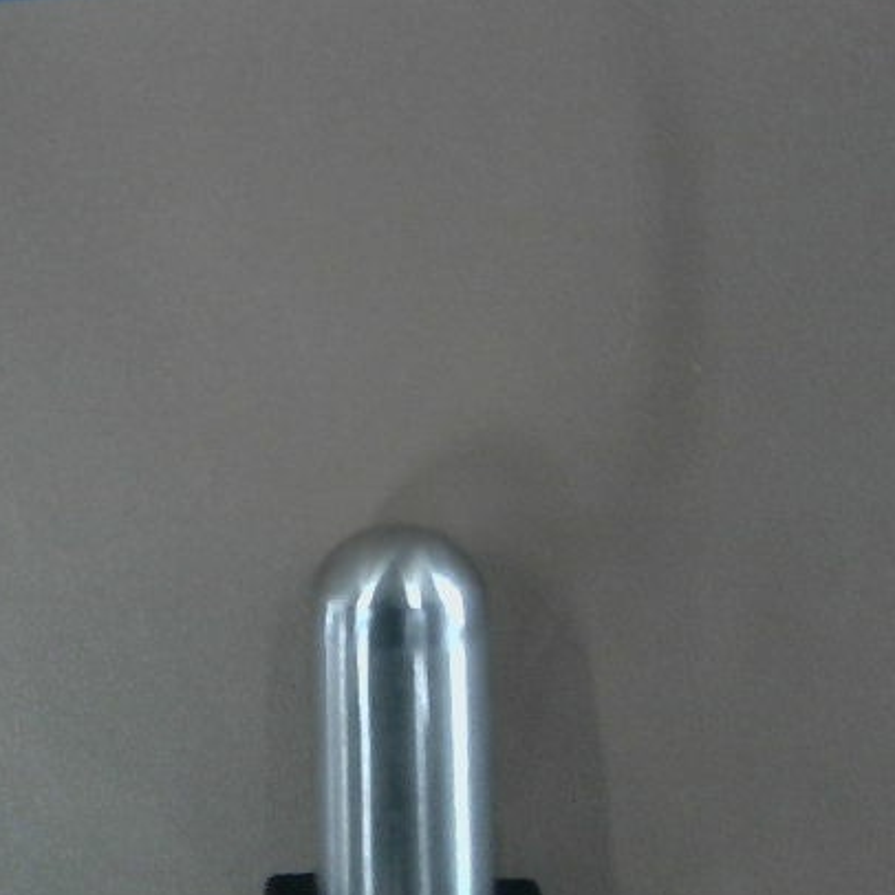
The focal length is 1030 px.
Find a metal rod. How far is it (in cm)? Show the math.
Location: (406, 752)
Endpoints: (321, 718), (489, 717)
Span in pixels = √((489 - 321)² + (718 - 717)²) = 168 px
True span ≈ 2.3 cm
Depth = focal length · true span / span in pixels = 1030 · 2.3 / 168 = 14.1 cm
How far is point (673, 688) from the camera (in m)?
0.149
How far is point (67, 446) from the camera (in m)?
0.158
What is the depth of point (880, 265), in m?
0.133
